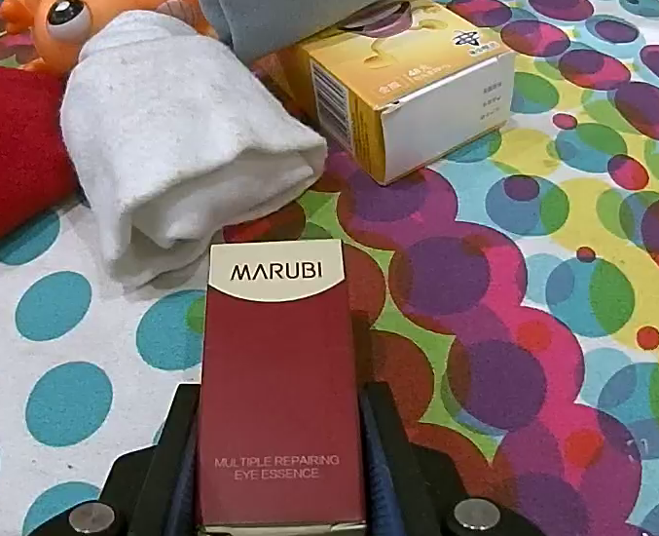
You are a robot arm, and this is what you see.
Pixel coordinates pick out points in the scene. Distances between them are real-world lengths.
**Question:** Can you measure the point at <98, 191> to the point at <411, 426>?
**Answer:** 0.094 m

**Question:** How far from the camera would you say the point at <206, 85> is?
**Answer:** 0.148 m

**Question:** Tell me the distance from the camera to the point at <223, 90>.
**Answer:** 0.149 m

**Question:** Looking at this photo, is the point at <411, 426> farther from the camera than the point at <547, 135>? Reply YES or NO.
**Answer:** NO

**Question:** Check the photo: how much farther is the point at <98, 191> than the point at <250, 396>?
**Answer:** 0.039 m

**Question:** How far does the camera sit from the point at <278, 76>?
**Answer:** 0.197 m

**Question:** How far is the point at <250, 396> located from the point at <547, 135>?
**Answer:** 0.132 m

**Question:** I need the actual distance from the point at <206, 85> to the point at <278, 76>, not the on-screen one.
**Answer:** 0.055 m

